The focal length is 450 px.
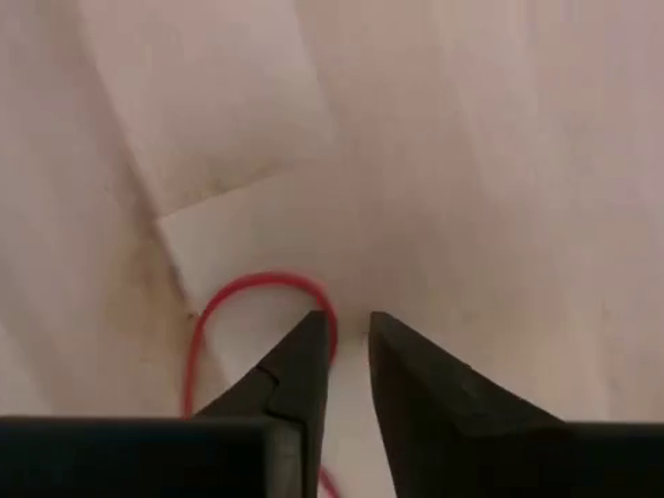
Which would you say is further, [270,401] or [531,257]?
[531,257]

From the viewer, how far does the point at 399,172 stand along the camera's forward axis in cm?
10.5

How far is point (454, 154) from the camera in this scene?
105mm

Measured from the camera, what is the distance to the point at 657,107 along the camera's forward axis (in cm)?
10.5

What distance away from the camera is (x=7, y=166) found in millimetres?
98

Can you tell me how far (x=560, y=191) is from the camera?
0.354 feet

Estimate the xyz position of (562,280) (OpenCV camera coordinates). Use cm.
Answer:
(5.7, 0.8, 11.2)

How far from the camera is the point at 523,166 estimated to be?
0.11m

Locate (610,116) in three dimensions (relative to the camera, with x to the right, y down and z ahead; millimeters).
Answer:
(64, -30, 105)

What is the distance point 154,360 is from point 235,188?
0.05 metres

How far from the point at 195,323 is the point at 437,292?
0.06 meters

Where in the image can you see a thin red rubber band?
(237, 305)

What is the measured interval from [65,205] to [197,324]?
0.04 metres

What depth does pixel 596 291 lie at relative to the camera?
114 mm

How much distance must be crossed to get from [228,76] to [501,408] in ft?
0.27

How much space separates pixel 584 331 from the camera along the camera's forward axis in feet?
0.38
